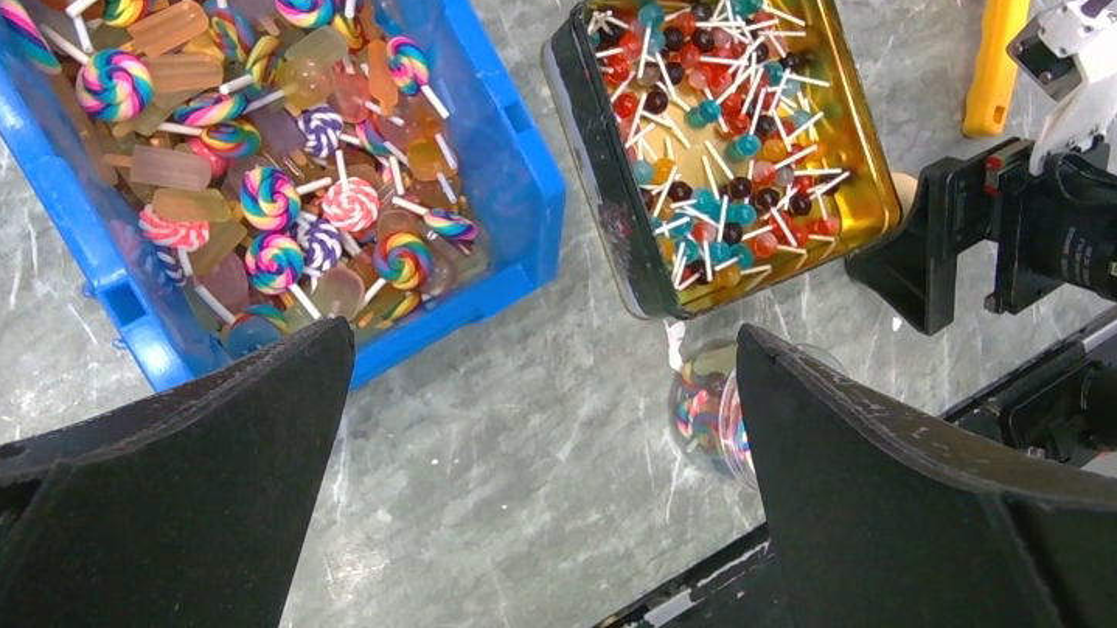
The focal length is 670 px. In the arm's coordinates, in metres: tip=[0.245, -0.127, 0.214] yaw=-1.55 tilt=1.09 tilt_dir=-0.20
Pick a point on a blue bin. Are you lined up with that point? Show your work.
Blue bin: pixel (513, 177)
Where the gripper would land if it went straight down: (420, 350)
Gap right in the picture: about 0.026 m
Gap up in the picture: about 0.067 m
Picture right, in the arm's axes = (cos(yaw), sin(yaw)) = (cos(-1.55), sin(-1.55)) = (0.021, -1.000)
Picture up, in the arm's axes = (-sin(yaw), cos(yaw)) = (1.000, 0.021)
Move = gap right * picture right + gap up * picture up = 0.026 * (0.021, -1.000) + 0.067 * (1.000, 0.021) = (0.068, -0.025) m
Target = tip + move = (0.245, -0.127) + (0.068, -0.025) = (0.313, -0.152) m
Distance to move = sqrt(0.068^2 + (-0.025)^2) = 0.072 m
Lined up (within 0.02 m)? 0.072 >= 0.02, so no
